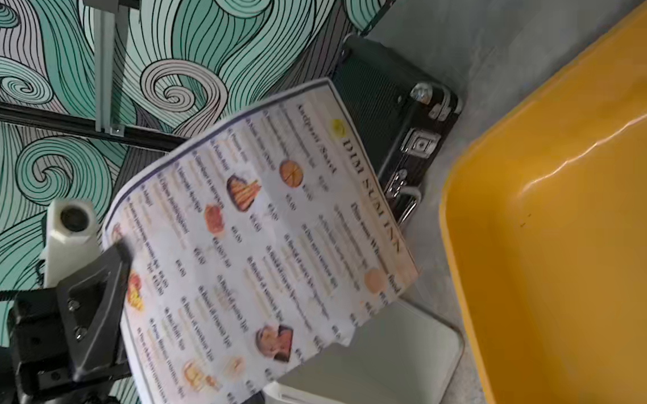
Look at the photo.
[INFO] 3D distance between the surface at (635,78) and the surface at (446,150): 17.3 cm
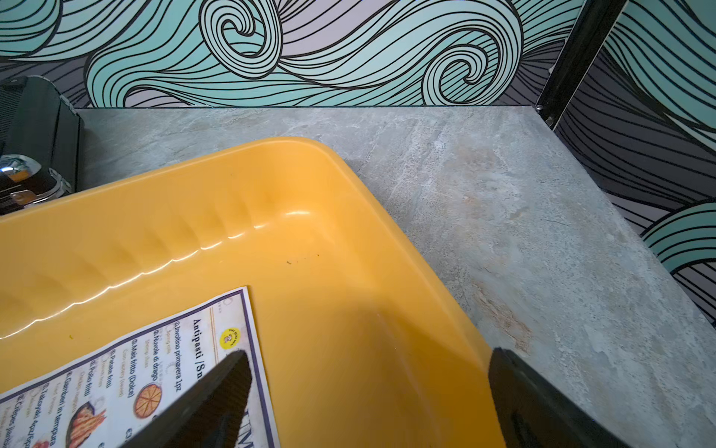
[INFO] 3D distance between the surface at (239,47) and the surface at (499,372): 47.2 cm
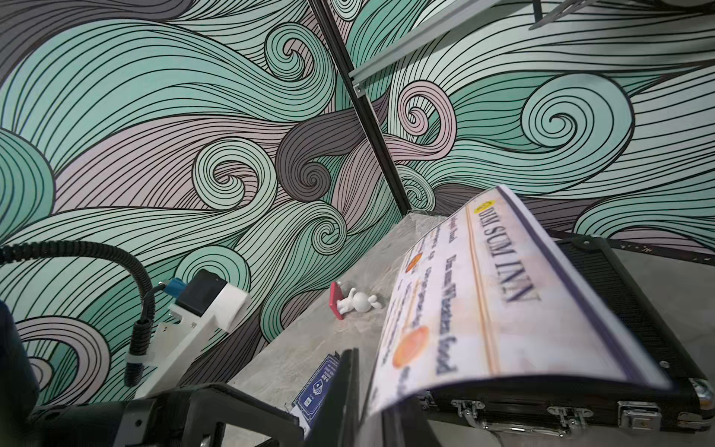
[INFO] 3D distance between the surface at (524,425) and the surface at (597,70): 42.2 cm
